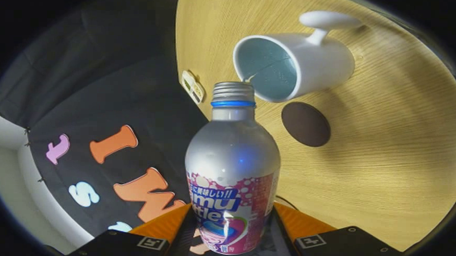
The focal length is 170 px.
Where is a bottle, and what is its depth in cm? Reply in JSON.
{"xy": [232, 155], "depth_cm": 9.4}
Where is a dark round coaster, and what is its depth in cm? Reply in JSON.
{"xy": [304, 121], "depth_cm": 22.3}
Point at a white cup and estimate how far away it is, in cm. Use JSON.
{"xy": [299, 64], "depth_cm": 9.3}
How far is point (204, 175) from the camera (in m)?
0.098
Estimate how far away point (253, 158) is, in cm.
9.5
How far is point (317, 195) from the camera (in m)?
0.304
